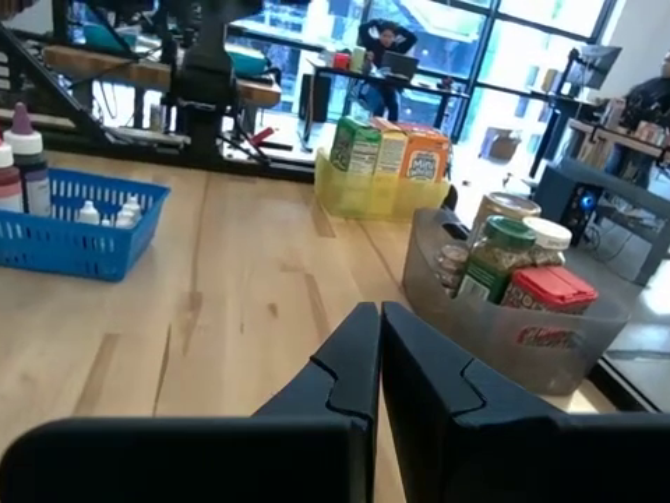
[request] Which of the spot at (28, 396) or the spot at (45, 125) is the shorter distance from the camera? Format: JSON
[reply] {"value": "spot at (28, 396)"}
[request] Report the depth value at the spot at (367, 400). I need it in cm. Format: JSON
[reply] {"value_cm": 6.2}
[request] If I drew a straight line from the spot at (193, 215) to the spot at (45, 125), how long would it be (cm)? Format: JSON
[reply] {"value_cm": 33.2}
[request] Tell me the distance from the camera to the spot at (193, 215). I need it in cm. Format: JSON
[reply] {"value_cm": 55.3}
